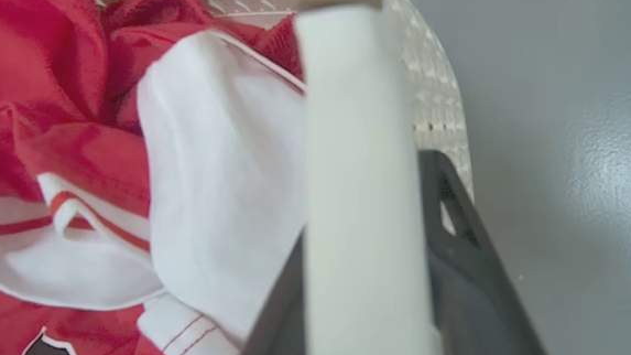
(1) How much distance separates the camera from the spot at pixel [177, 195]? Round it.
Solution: About 6 inches
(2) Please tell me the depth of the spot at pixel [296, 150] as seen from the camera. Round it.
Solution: About 6 inches
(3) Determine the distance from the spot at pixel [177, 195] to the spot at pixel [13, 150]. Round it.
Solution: About 2 inches
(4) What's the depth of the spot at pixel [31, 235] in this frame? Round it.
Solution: About 7 inches
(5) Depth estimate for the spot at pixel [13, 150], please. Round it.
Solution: About 7 inches
